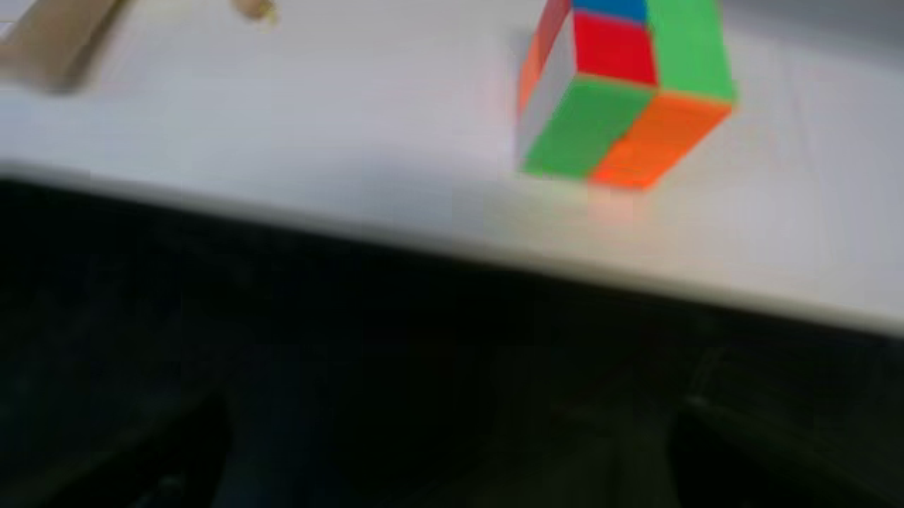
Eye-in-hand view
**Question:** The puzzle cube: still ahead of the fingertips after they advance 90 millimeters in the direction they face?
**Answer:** no

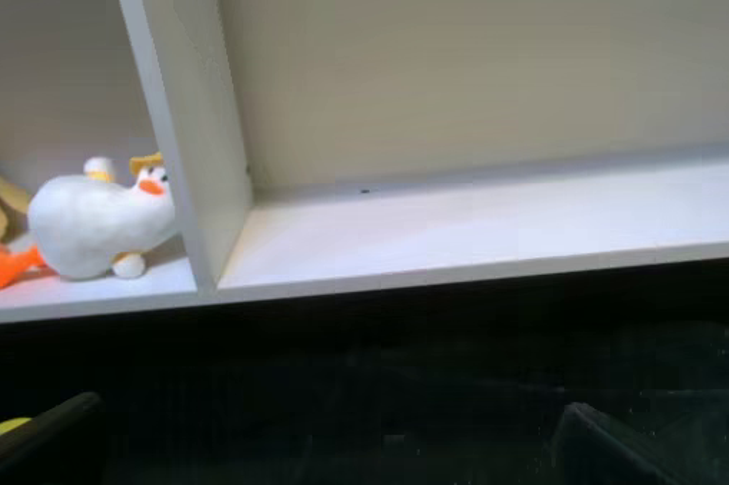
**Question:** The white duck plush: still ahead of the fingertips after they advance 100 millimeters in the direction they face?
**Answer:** yes

